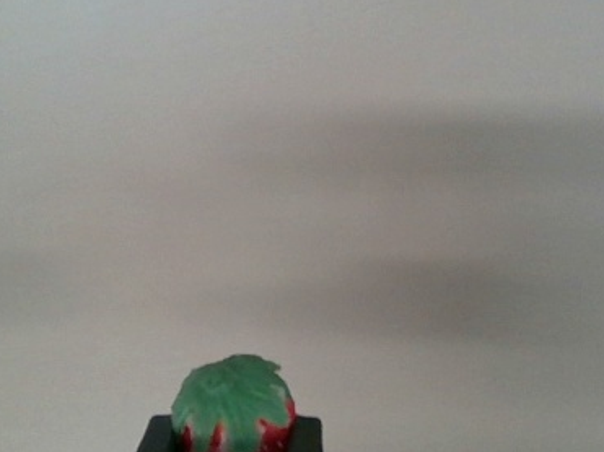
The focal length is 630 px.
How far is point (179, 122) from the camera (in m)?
0.308
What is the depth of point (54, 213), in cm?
32.6
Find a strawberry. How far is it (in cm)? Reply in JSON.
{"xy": [233, 412], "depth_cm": 14.5}
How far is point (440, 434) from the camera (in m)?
0.361
